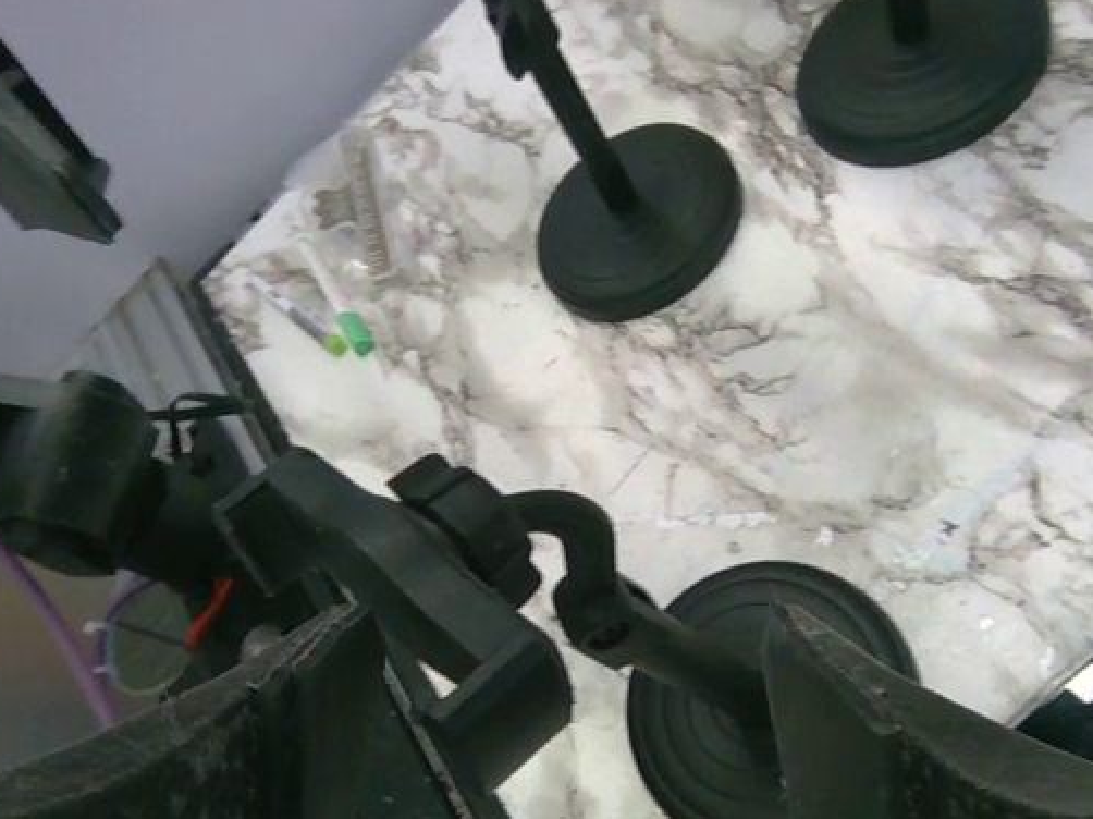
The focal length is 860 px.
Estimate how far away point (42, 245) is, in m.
0.616
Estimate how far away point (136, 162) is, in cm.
61.1
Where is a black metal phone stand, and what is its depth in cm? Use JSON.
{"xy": [911, 72], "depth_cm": 37.8}
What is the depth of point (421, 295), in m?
0.507
